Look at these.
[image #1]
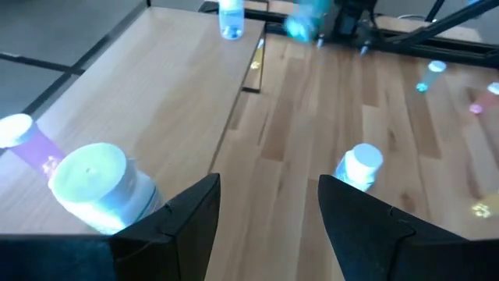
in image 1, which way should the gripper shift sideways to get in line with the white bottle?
Right.

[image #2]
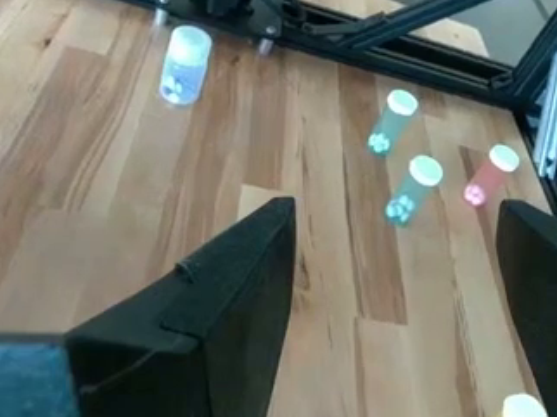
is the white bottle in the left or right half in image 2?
Left.

